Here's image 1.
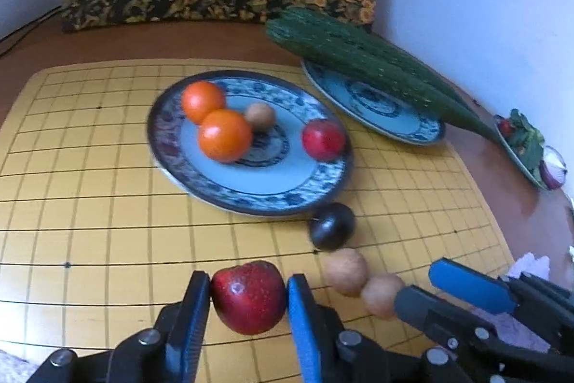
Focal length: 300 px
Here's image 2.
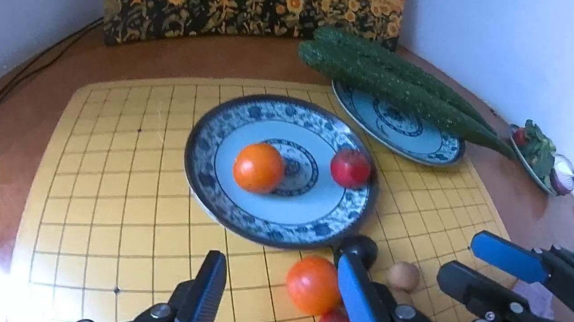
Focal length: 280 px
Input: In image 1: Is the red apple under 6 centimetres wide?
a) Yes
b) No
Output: a
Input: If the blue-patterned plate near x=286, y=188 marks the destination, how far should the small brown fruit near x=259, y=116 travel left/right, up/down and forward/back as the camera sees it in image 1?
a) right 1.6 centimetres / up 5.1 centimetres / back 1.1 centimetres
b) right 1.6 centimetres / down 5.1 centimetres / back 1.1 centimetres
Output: b
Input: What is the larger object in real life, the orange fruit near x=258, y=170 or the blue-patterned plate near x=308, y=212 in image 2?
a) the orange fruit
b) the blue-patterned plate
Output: b
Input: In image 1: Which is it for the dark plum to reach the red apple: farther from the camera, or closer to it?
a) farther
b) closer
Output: b
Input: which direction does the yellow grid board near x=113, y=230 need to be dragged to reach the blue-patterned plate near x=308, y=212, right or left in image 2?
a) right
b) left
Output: a
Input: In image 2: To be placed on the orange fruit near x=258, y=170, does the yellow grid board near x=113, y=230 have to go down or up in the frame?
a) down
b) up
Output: b
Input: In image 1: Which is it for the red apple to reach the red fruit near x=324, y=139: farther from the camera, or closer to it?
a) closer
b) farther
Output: b
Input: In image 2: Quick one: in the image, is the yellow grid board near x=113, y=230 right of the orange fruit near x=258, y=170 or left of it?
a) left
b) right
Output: a
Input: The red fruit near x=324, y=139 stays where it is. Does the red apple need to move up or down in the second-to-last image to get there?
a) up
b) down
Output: a
